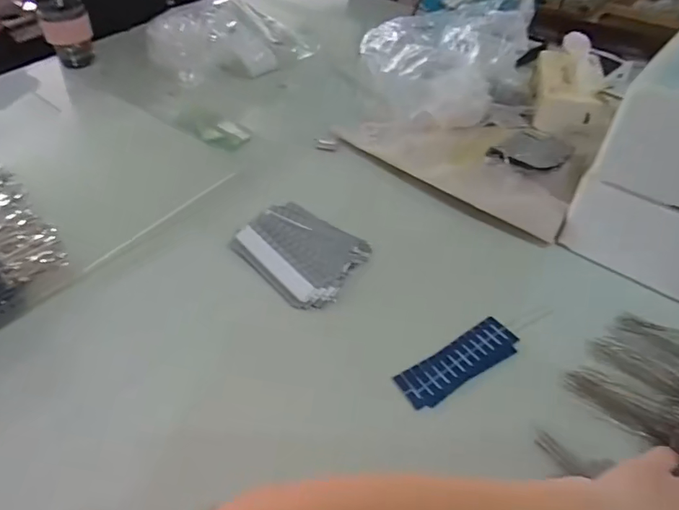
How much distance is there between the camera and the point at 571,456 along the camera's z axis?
0.436 meters

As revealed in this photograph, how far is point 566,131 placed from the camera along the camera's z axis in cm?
78.5

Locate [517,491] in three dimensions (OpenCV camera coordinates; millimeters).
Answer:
(113, 150, 325)

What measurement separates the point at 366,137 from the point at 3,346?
1.780 feet

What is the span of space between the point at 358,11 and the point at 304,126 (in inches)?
30.16

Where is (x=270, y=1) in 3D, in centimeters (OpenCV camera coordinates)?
(-21.2, -77.1, 149.8)

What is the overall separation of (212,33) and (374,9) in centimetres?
78.7

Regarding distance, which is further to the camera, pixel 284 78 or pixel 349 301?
pixel 284 78

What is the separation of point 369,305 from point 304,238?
11.8cm

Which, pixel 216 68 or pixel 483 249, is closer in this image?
pixel 483 249

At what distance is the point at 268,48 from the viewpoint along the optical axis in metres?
0.913

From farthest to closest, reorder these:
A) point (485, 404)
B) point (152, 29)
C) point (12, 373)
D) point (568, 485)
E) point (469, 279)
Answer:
1. point (152, 29)
2. point (469, 279)
3. point (485, 404)
4. point (12, 373)
5. point (568, 485)

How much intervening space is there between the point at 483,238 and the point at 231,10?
2.129 ft

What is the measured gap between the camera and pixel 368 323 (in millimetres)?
617

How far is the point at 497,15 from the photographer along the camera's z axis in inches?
29.85

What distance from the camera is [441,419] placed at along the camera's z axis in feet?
1.832

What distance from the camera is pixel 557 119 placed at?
0.765 metres

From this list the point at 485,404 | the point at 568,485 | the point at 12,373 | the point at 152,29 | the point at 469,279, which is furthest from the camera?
the point at 152,29

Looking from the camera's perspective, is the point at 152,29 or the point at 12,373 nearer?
the point at 12,373

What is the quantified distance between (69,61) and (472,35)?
0.779m

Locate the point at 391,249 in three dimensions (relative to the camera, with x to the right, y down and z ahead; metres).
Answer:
(0.067, -0.007, 0.653)

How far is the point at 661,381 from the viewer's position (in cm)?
48.3

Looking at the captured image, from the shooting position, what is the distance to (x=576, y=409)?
465 mm
